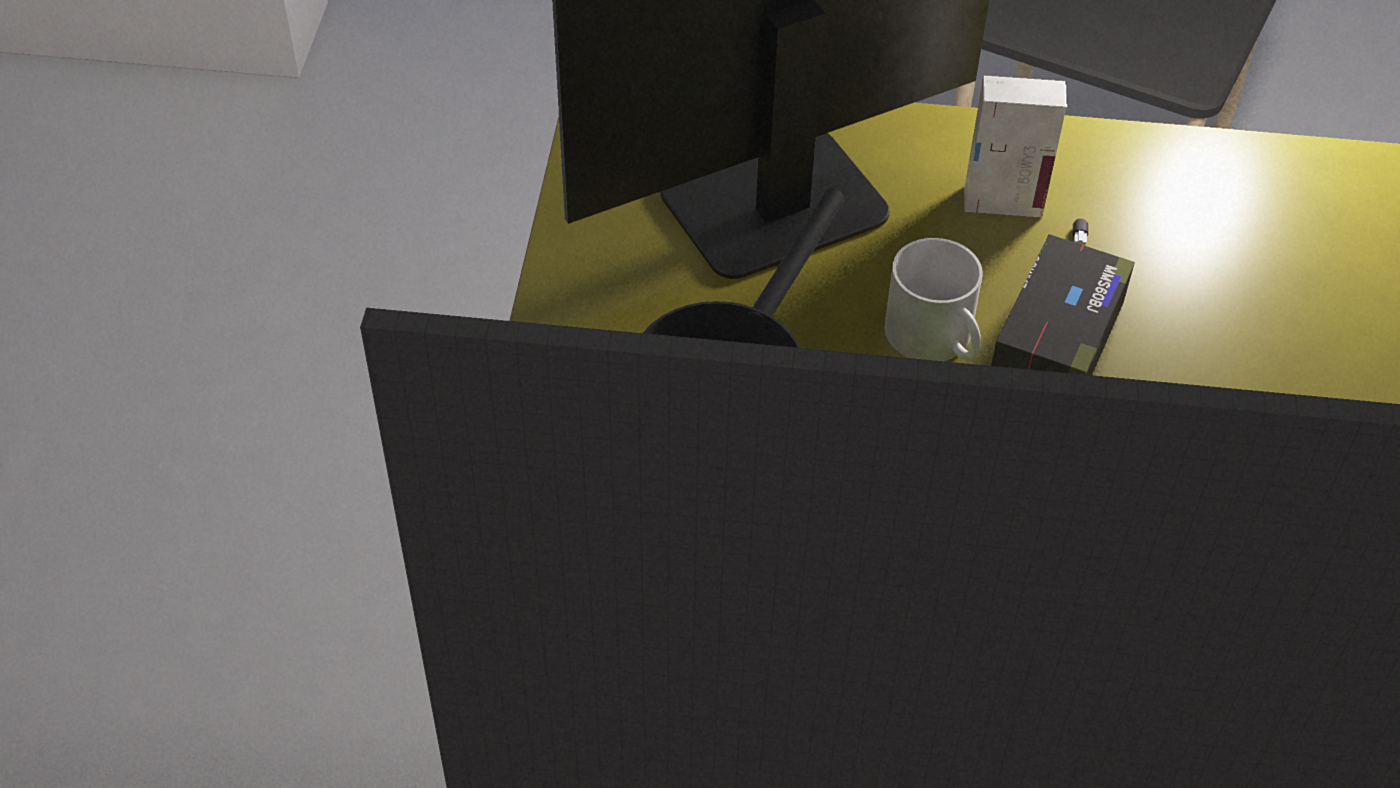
Say the depth of the mug at (928, 318). Measure in feet. Reply in plain English.

The estimated depth of the mug at (928, 318) from the camera is 6.2 feet.

Checking: how far is the plug at (1080, 231) from the box at (1014, 145), in feet? Reply in plain English.

The plug at (1080, 231) and the box at (1014, 145) are 0.4 feet apart.

Estimate depth: the plug at (1080, 231). Measure in feet. Reply in plain English.

From where the picture was taken, the plug at (1080, 231) is about 6.7 feet away.

For this image, determine the depth of the box at (1014, 145). Measure in feet. Reply in plain English.

From where the picture was taken, the box at (1014, 145) is about 6.5 feet away.

What's the camera's distance to the monitor at (741, 104), in feet? Reply in plain English.

The monitor at (741, 104) appears at a camera distance of 6.3 feet.

I want to know how far the mug at (928, 318) is from the monitor at (741, 104). Measure in feet. Reply in plain English.

The distance from the mug at (928, 318) to the monitor at (741, 104) is 1.0 feet.

What distance separates the spot at (630, 445) from the camera, in feet? Reply in plain English.

The distance from the camera to the spot at (630, 445) is 4.7 feet.

The spot at (401, 193) or the spot at (720, 209), farther from camera? Reply in plain English.

Seen from the camera, of the spot at (401, 193) and the spot at (720, 209) the further one is the spot at (401, 193).

